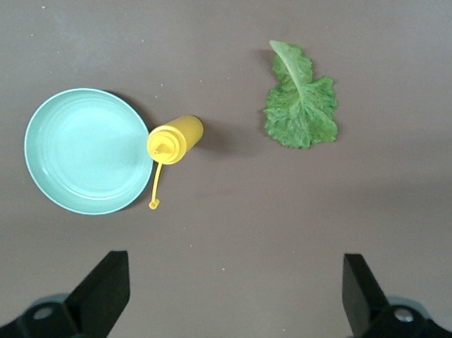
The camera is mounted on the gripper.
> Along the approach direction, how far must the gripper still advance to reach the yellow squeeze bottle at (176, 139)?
26.4 cm.
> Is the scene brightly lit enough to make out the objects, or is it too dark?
Lit well enough to see
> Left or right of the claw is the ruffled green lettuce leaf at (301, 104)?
Right.
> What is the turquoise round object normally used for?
Serving or holding food
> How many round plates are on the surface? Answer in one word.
One
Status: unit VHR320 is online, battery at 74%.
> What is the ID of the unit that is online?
The unit that is online is VHR320.
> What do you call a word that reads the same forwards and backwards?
A palindrome
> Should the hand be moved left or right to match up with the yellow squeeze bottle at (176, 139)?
Left.
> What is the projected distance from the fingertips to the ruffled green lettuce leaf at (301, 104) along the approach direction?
38.9 cm.
